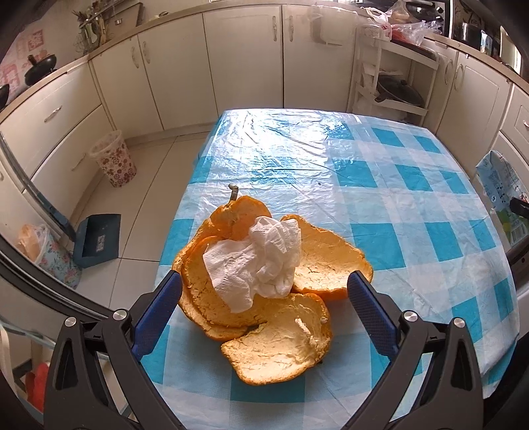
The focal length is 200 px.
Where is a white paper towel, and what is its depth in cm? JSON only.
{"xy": [260, 265], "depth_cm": 13.9}
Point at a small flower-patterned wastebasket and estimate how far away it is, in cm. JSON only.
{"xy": [111, 154], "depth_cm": 77.2}
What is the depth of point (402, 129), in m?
0.339
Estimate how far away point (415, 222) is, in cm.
20.1
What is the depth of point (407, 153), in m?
0.286
